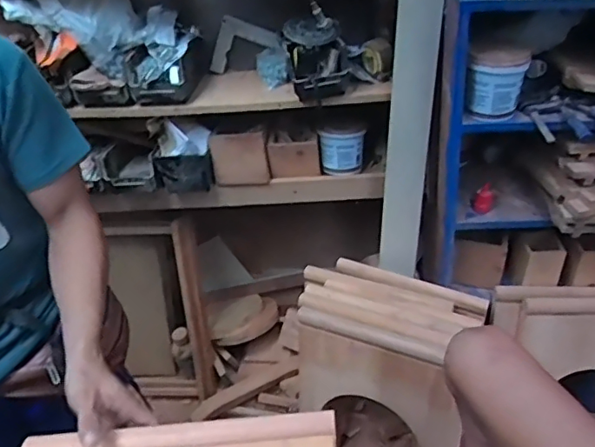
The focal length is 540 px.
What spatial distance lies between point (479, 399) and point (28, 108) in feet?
2.24

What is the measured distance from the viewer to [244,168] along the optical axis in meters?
1.34

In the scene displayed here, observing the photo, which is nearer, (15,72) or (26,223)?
(15,72)

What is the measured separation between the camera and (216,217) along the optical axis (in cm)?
171.1

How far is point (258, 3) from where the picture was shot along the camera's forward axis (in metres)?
1.17

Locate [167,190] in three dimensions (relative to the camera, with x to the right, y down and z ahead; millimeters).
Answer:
(-323, -85, 1395)

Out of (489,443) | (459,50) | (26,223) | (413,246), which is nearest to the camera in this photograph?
(489,443)

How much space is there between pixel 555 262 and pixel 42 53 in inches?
48.43

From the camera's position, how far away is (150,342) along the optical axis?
1.73m

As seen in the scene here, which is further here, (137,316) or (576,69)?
(137,316)

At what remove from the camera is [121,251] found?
1.63 meters

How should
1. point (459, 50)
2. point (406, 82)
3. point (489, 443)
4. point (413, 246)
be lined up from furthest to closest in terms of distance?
point (413, 246)
point (406, 82)
point (459, 50)
point (489, 443)

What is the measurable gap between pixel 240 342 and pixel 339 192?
2.175 ft

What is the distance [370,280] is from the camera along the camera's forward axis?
4.202 feet

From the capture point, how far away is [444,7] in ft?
3.29

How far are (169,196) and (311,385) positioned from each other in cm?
59.7

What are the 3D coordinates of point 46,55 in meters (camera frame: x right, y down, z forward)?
(-0.526, -0.356, 1.186)

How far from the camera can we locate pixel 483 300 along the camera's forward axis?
1.22m

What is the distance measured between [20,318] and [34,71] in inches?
14.40

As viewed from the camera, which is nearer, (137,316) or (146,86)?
(146,86)

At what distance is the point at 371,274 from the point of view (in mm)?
1295

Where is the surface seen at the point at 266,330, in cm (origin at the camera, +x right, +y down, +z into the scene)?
(-9.3, 33.4, 172.6)

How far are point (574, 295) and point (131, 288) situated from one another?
122.4 cm
